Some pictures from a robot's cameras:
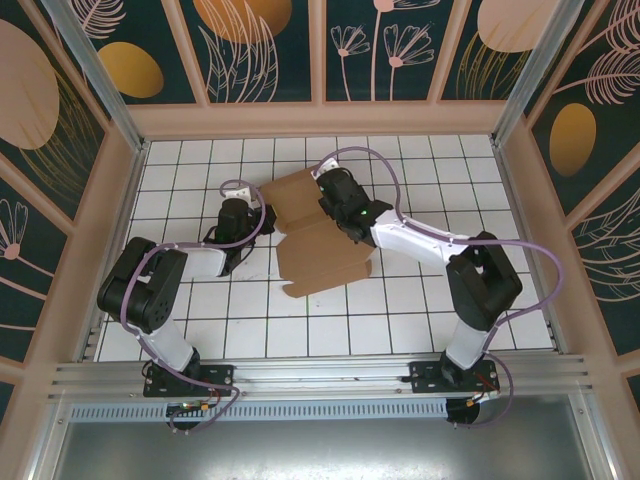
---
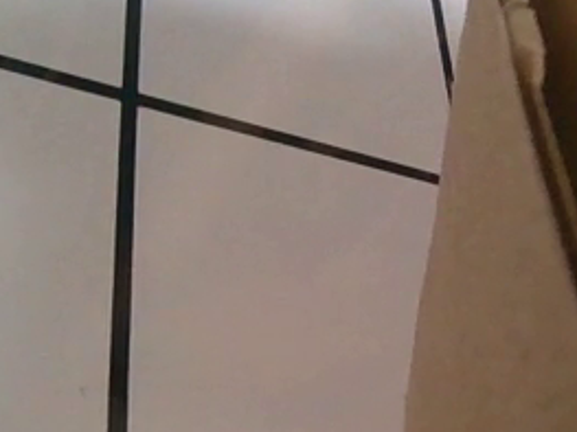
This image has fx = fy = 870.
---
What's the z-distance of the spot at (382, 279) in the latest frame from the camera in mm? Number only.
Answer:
219
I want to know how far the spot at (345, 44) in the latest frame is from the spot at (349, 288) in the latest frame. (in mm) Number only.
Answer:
83
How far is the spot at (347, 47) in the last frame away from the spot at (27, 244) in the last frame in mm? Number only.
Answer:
119
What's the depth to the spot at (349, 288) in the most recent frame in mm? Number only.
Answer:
213
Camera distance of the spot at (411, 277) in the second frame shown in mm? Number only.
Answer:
224
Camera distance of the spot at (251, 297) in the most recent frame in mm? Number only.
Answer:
199
